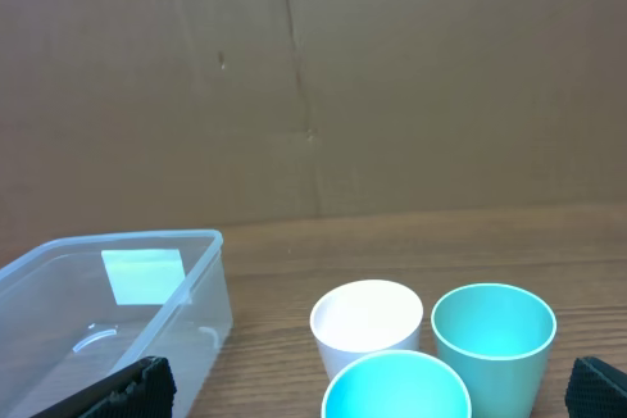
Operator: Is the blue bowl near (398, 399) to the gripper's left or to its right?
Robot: Right.
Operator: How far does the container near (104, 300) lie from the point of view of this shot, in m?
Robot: About 0.42 metres.
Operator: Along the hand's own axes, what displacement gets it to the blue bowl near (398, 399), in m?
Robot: Right 0.02 metres / down 0.13 metres / forward 0.11 metres.
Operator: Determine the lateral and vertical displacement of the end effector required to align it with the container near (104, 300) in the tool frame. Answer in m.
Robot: Left 0.27 metres / down 0.17 metres.
